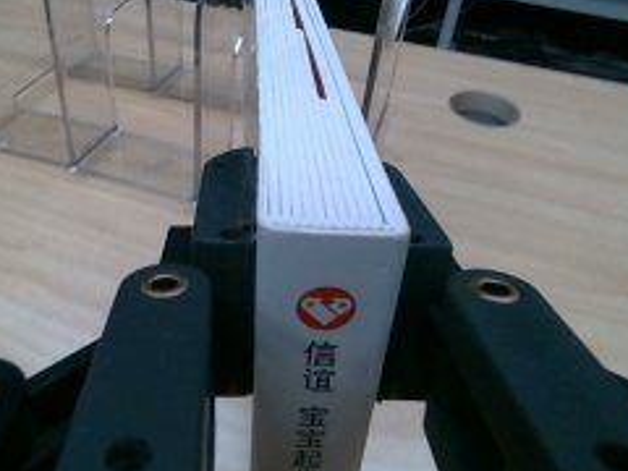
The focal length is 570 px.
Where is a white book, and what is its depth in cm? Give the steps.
Pixel: (333, 228)
Edge pixels: (258, 217), (405, 216)
Apparent size = sqrt((405 - 258)**2 + (217 - 216)**2) = 147 px
Actual size ~ 1.8 cm
Depth = focal length * actual size / apparent size = 570 * 1.8 / 147 = 7.0 cm
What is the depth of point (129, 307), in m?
0.068
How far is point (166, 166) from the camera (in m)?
0.344
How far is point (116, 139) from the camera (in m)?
0.363
